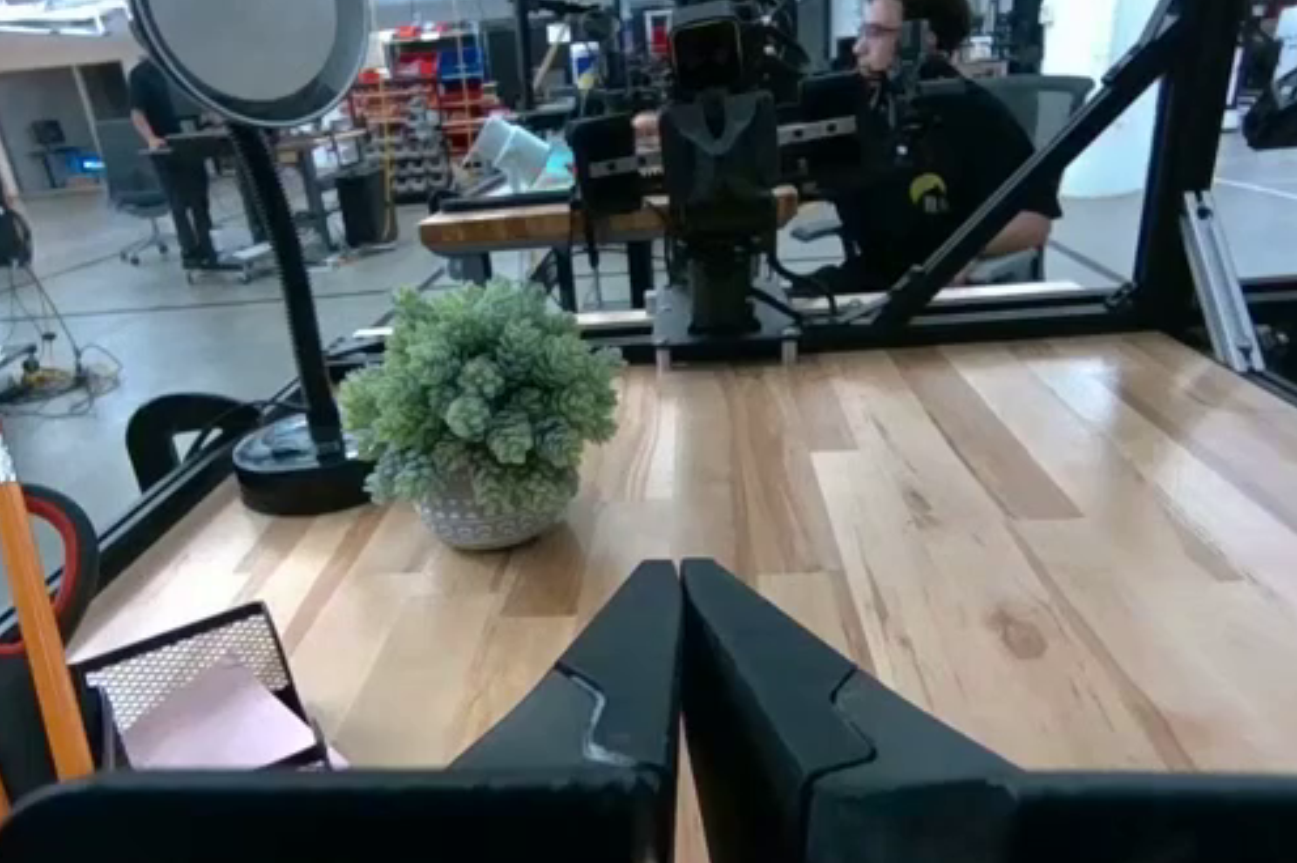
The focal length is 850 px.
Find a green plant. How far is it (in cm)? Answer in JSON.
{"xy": [479, 409], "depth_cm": 39.7}
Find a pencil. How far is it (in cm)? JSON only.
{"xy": [43, 642], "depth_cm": 20.9}
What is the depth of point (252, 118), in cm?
45.9
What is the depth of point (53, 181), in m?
4.87
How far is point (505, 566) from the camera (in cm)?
45.8
